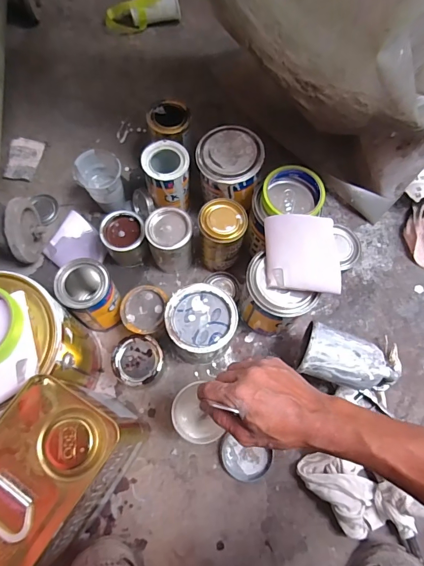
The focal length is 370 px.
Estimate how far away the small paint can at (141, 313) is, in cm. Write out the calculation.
Endpoints: (144, 285), (144, 334)
Actual span ≈ 7.9 cm
Span in the image = 334 - 285 = 49 px
Distance from the camera = focal length * actual span / span in the image = 370 * 7.9 / 49 = 59.7 cm
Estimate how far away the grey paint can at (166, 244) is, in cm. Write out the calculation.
Endpoints: (168, 207), (168, 273)
Actual span ≈ 10.9 cm
Span in the image = 273 - 207 = 66 px
Distance from the camera = focal length * actual span / span in the image = 370 * 10.9 / 66 = 61.1 cm
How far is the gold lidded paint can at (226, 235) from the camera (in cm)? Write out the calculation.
Endpoints: (223, 198), (223, 271)
Actual span ≈ 11.8 cm
Span in the image = 271 - 198 = 73 px
Distance from the camera = focal length * actual span / span in the image = 370 * 11.8 / 73 = 59.8 cm
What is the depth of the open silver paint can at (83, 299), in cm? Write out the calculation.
Endpoints: (91, 259), (91, 329)
Actual span ≈ 10.6 cm
Span in the image = 329 - 259 = 70 px
Distance from the camera = focal length * actual span / span in the image = 370 * 10.6 / 70 = 56.0 cm
